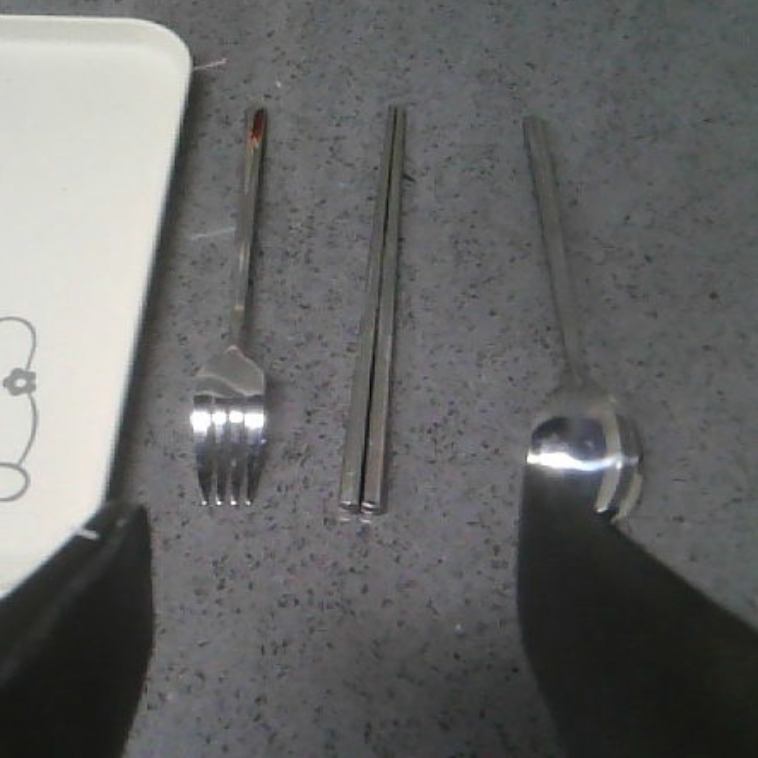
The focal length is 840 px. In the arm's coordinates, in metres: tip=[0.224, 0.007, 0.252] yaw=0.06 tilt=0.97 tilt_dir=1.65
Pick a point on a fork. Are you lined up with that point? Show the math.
Fork: at (228, 399)
Going straight down, the gripper lands at: (367, 739)
Gap right in the picture ≈ -0.043 m
Gap up in the picture ≈ 0.105 m
Picture right, in the arm's axes = (cos(yaw), sin(yaw)) = (cos(0.06), sin(0.06)) = (0.998, 0.060)
Picture up, in the arm's axes = (-sin(yaw), cos(yaw)) = (-0.060, 0.998)
Move = gap right × picture right + gap up × picture up = -0.043 × (0.998, 0.060) + 0.105 × (-0.060, 0.998) = (-0.049, 0.102) m
New position = tip + move = (0.224, 0.007) + (-0.049, 0.102) = (0.175, 0.109) m
Length of the move = √((-0.049)² + 0.102²) = 0.113 m
Lined up (within 0.02 m)? 0.113 ≥ 0.02, so no
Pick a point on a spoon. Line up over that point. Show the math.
Spoon: at (586, 442)
Going straight down, the gripper lands at: (367, 739)
Gap right in the picture ≈ 0.076 m
Gap up in the picture ≈ 0.088 m
Picture right, in the arm's axes = (cos(yaw), sin(yaw)) = (cos(0.06), sin(0.06)) = (0.998, 0.060)
Picture up, in the arm's axes = (-sin(yaw), cos(yaw)) = (-0.060, 0.998)
Move = gap right × picture right + gap up × picture up = 0.076 × (0.998, 0.060) + 0.088 × (-0.060, 0.998) = (0.071, 0.092) m
New position = tip + move = (0.224, 0.007) + (0.071, 0.092) = (0.295, 0.099) m
Length of the move = √(0.071² + 0.092²) = 0.116 m
Lined up already (within 0.02 m)? 0.116 ≥ 0.02, so no
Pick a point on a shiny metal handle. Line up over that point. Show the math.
Shiny metal handle: at (536, 132)
Going straight down, the gripper lands at: (367, 739)
Gap right in the picture ≈ 0.083 m
Gap up in the picture ≈ 0.233 m
Picture right, in the arm's axes = (cos(yaw), sin(yaw)) = (cos(0.06), sin(0.06)) = (0.998, 0.060)
Picture up, in the arm's axes = (-sin(yaw), cos(yaw)) = (-0.060, 0.998)
Move = gap right × picture right + gap up × picture up = 0.083 × (0.998, 0.060) + 0.233 × (-0.060, 0.998) = (0.069, 0.238) m
New position = tip + move = (0.224, 0.007) + (0.069, 0.238) = (0.293, 0.245) m
Length of the move = √(0.069² + 0.238²) = 0.248 m
Lined up already (within 0.02 m)? 0.248 ≥ 0.02, so no
